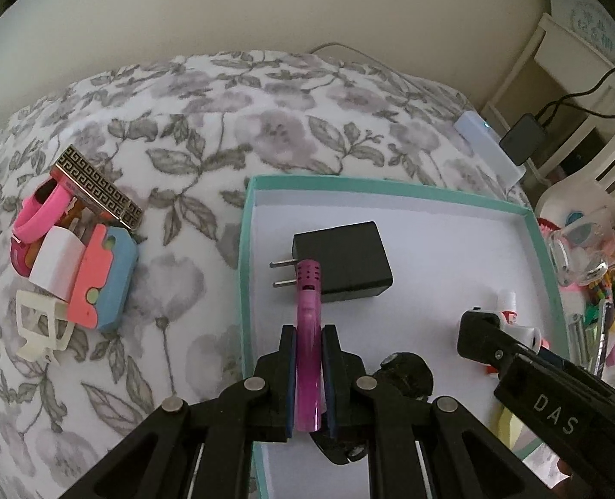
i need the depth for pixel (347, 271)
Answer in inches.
5.6 in
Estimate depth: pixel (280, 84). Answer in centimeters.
26.3 cm
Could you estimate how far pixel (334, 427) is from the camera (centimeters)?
6.4 cm
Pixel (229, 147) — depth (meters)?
0.208 m
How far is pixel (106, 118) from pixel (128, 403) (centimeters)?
28.7 cm
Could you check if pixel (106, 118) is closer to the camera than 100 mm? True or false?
false
